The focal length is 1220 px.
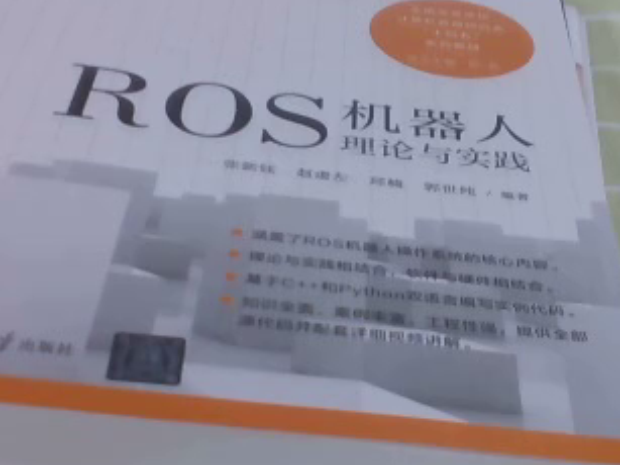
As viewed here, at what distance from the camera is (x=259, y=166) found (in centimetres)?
33.0

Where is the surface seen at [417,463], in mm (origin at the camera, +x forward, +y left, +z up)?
(254, -22, -49)

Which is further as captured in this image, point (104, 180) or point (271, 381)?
point (104, 180)

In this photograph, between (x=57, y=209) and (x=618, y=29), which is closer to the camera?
(x=57, y=209)

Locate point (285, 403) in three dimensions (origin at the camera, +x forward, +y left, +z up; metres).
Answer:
(0.259, 0.005, -0.036)

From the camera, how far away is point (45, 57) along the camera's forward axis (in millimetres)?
372

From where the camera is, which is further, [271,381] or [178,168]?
[178,168]

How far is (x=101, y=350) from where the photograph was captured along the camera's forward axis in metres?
0.271

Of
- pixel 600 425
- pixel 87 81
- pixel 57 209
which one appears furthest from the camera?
pixel 87 81

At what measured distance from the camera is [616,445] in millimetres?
252

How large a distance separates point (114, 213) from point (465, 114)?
10.9cm

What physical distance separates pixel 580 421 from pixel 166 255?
106mm

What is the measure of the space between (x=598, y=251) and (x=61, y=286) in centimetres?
13.2

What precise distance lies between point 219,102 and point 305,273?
0.082 metres

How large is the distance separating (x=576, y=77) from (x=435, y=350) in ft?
0.466

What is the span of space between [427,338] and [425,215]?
48mm

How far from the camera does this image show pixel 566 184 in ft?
1.085

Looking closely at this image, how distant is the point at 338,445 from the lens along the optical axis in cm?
25.4

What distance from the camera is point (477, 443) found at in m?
0.252

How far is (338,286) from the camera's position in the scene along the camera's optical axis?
11.45 inches

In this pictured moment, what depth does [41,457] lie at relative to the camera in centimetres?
26.5

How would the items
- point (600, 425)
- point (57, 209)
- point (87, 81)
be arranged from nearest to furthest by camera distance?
point (600, 425) < point (57, 209) < point (87, 81)

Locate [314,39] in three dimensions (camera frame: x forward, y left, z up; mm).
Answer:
(390, -1, 60)
